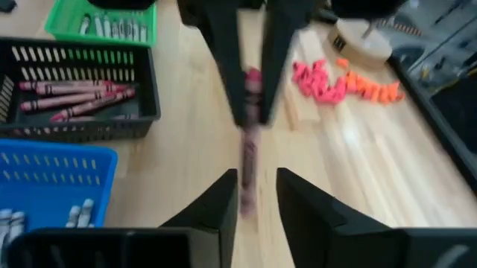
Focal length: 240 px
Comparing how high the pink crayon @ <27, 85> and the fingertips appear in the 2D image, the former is higher.
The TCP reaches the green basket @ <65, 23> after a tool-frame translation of 219 millimeters to the left, 81 millimeters up and 223 millimeters forward.
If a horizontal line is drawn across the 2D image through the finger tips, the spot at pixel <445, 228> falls below it.
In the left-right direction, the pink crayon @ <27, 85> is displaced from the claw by 240 millimeters to the left.
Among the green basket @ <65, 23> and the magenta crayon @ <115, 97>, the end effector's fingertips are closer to the magenta crayon.
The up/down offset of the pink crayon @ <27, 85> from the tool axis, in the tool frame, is 14 millimeters up.
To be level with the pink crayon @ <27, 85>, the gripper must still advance 168 millimeters.
